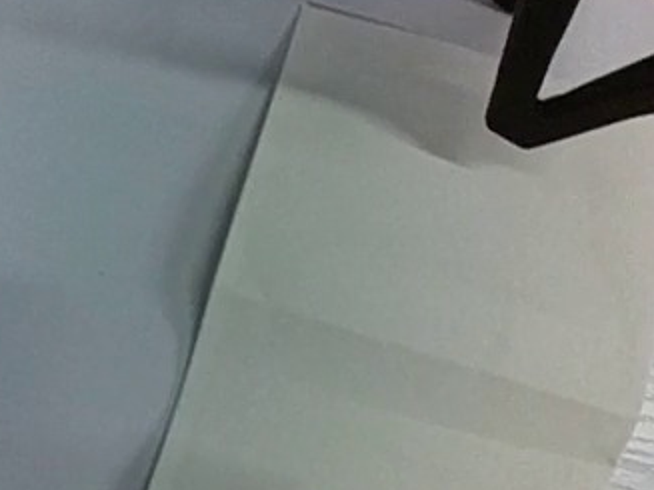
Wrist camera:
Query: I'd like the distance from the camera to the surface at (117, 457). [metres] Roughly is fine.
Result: From the viewpoint of this photo, the surface at (117, 457) is 0.18 m away.
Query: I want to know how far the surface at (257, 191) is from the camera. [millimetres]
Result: The range from the camera to the surface at (257, 191) is 192 mm.
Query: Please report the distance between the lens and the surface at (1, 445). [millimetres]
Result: The camera is separated from the surface at (1, 445) by 172 mm.
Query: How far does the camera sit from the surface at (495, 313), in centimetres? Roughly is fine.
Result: Measured from the camera, the surface at (495, 313) is 19 cm away.
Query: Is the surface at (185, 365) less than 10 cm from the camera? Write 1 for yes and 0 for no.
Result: 0
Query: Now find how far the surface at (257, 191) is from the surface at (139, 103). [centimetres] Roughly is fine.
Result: The distance from the surface at (139, 103) to the surface at (257, 191) is 4 cm.
